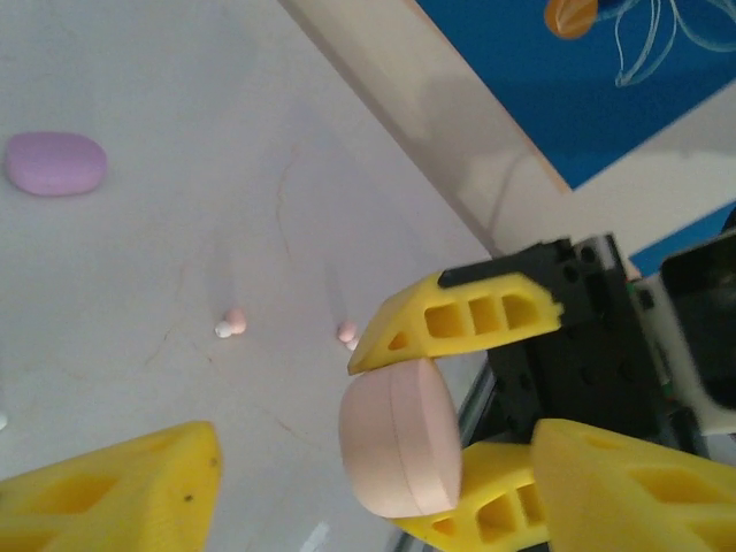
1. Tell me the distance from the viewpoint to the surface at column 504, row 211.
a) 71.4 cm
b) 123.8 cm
a
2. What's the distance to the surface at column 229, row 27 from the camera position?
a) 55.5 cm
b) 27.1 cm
a
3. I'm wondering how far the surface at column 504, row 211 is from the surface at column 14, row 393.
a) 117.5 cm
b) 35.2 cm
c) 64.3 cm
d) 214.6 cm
c
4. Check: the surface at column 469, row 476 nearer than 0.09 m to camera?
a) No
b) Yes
a
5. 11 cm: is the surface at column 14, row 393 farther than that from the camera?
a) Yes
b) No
a
